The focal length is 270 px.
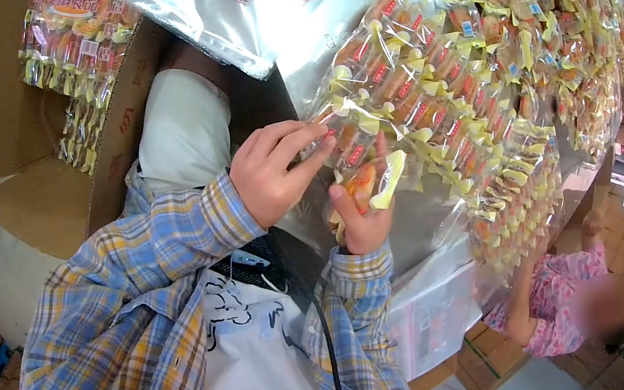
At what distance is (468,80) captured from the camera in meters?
0.329

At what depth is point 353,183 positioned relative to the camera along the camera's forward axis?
28.7cm

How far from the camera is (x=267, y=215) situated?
0.278m

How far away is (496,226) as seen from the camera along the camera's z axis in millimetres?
458

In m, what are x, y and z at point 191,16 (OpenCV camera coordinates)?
(-0.150, -0.218, 0.256)

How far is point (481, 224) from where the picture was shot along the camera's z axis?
0.468m

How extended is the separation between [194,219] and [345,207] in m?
0.170

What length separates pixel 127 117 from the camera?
14.02 inches

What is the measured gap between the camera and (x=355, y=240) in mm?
302

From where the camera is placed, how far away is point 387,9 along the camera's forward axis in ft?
0.852

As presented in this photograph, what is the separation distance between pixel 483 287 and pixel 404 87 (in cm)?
67.1

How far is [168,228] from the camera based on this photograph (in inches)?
10.65

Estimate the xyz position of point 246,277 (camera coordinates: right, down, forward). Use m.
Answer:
(-0.095, 0.124, 0.380)

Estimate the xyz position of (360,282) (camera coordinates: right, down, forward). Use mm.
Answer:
(62, 113, 331)

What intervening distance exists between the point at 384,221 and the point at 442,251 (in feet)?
0.840

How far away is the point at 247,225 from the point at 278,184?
63 millimetres
